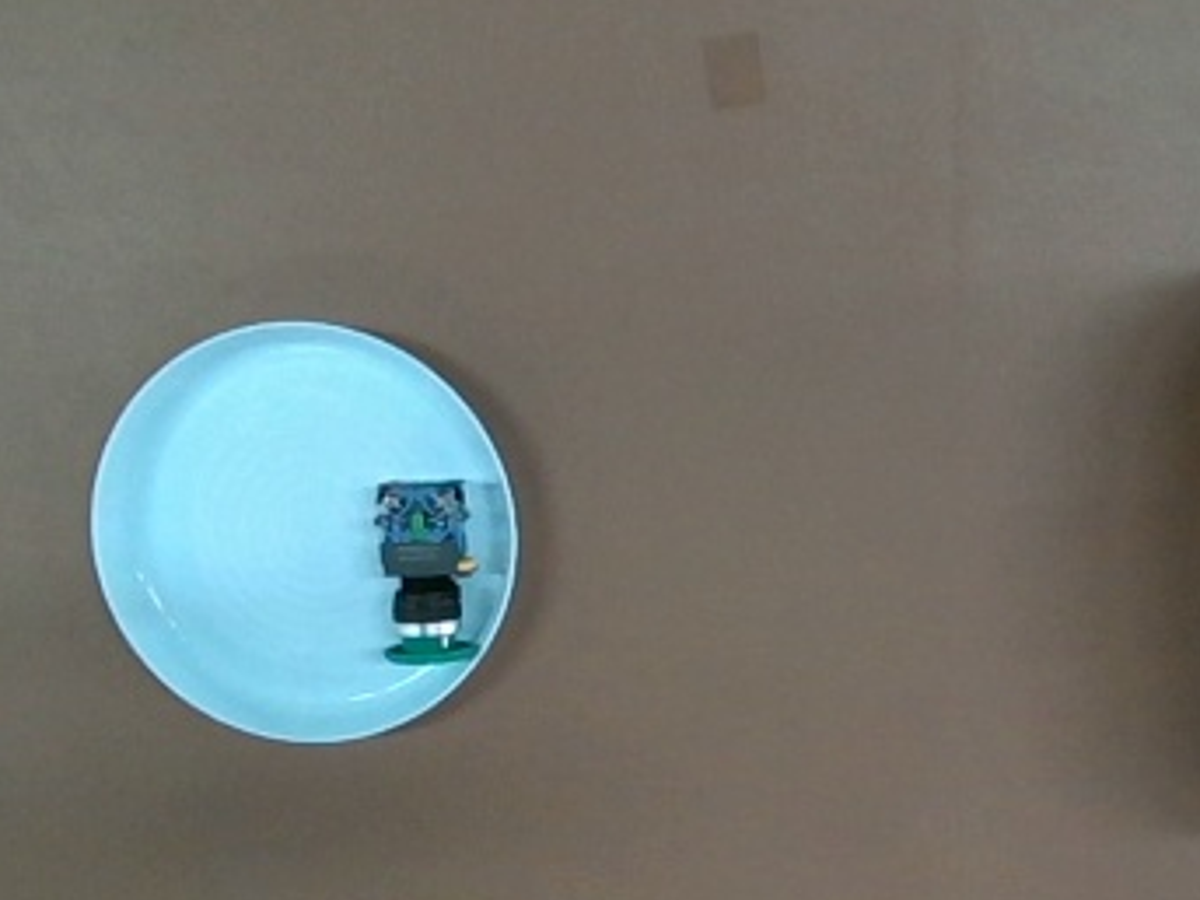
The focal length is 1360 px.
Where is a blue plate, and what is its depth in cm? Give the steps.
Position in the image: (208, 534)
Edge pixels: (150, 378), (457, 685)
Span in pixels = √((457 − 150)² + (685 − 378)²) = 434 px
Actual span ≈ 18.6 cm
Depth = focal length × actual span / span in pixels = 1360 × 18.6 / 434 = 58.3 cm
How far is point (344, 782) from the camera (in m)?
0.624
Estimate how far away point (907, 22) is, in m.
0.568
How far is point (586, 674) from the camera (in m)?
0.615
